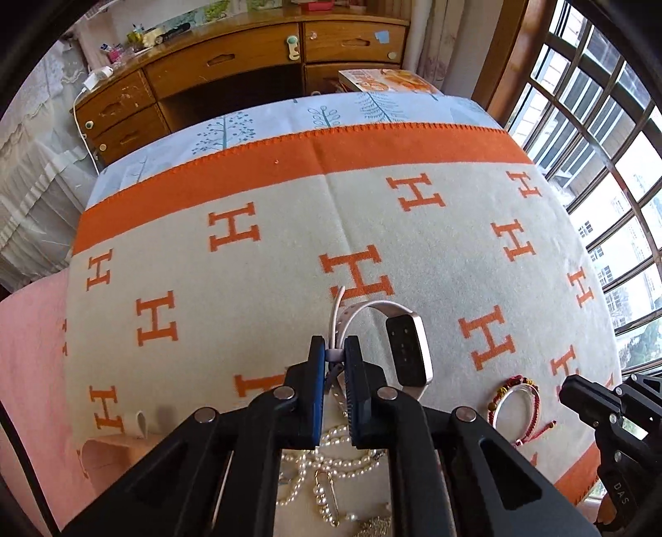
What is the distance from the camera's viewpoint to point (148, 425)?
0.144 metres

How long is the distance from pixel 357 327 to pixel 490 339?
0.366 ft

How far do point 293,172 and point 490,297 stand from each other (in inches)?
8.46

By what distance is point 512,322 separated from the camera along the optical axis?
6.98 inches

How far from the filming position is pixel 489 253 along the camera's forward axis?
201 millimetres

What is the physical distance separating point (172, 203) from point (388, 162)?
230 mm

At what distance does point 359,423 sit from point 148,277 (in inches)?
8.62

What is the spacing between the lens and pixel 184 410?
15.2 centimetres

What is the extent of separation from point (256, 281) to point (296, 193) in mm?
90

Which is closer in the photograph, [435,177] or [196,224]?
[196,224]

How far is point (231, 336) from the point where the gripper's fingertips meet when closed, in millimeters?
85

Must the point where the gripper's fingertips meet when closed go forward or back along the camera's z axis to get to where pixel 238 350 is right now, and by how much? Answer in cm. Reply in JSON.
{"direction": "forward", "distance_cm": 4.1}

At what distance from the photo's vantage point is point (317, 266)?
0.195 meters

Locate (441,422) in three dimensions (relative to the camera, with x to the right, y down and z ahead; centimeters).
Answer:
(3.6, 4.6, 6.7)

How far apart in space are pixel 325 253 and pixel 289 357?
0.084m

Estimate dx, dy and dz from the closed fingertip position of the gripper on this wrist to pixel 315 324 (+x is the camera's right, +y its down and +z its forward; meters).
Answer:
(-0.009, -0.003, 0.048)

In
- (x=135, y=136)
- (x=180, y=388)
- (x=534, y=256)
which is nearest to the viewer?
(x=180, y=388)

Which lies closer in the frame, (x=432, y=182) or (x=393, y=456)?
(x=393, y=456)

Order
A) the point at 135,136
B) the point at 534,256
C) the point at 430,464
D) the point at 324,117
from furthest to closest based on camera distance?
the point at 135,136 → the point at 324,117 → the point at 534,256 → the point at 430,464

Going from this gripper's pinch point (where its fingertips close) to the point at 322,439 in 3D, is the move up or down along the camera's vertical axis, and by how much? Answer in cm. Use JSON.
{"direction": "down", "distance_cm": 7.3}

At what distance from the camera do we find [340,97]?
0.973 ft

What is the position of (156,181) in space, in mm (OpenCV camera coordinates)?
(-207, -119, 236)

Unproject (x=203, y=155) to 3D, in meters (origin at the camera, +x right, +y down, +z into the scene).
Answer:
(-0.150, -0.149, 0.250)

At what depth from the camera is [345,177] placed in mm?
230

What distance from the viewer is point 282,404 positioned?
7.4 centimetres

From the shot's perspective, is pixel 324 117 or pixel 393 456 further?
pixel 324 117

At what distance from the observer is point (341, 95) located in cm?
29.9
